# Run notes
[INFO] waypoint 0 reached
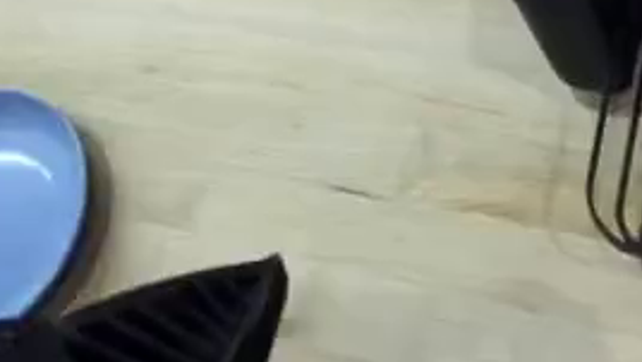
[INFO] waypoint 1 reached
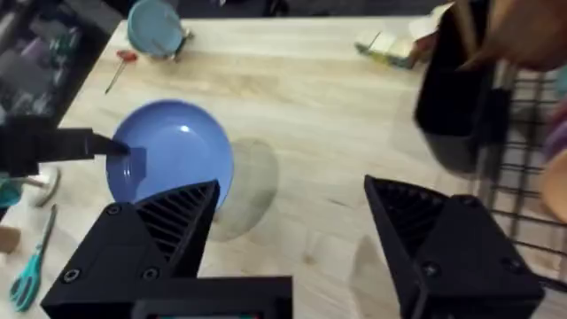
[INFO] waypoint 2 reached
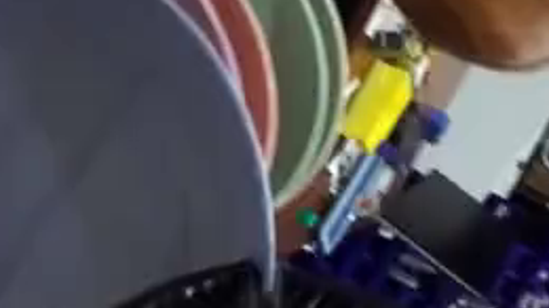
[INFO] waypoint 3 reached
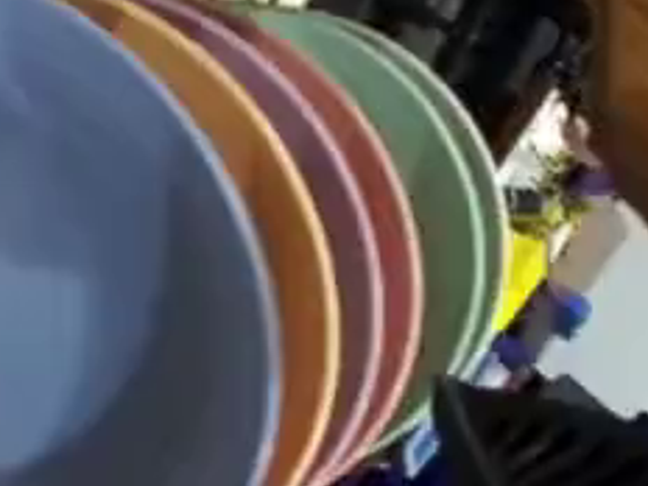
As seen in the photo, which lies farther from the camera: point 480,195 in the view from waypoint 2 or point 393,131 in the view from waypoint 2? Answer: point 480,195 in the view from waypoint 2
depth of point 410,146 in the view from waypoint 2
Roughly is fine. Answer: approximately 2826 mm
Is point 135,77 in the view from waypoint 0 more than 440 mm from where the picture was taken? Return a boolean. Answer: true
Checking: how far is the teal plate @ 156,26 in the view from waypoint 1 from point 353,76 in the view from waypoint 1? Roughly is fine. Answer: approximately 458 mm
